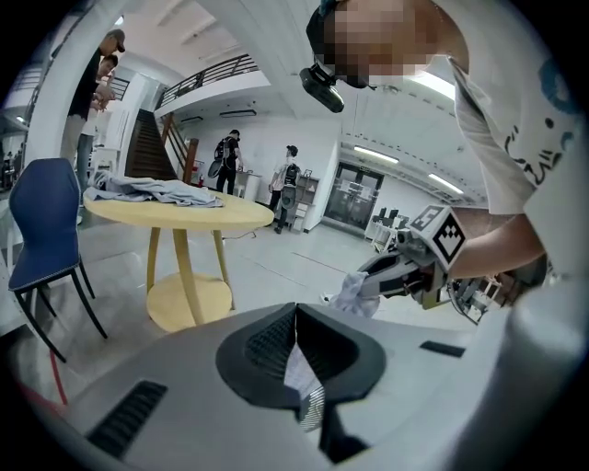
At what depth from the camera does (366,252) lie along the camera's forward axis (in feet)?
10.663

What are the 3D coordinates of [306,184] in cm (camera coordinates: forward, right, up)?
(312.2, 31.8, 118.2)

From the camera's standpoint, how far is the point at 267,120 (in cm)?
306.5

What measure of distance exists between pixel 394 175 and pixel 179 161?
646.5 centimetres

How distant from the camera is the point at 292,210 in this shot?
3.257 meters

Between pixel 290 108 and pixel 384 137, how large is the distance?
2390 mm

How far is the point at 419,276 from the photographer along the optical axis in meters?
0.167

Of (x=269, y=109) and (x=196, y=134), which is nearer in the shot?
(x=269, y=109)

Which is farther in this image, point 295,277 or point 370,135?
point 370,135

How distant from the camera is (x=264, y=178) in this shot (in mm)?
3412

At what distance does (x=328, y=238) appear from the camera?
3.443 metres

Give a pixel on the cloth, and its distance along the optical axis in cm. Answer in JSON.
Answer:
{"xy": [352, 297], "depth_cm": 18.7}

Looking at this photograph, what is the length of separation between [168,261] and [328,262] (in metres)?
1.988

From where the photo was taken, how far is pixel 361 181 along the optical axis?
14.466ft

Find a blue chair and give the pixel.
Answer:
(41,230)

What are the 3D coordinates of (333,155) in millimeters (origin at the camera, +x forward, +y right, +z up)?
(3115, 1005, 1973)

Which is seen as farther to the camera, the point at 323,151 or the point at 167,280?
the point at 323,151

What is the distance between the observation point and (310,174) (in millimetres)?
3089

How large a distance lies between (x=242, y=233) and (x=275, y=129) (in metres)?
2.872
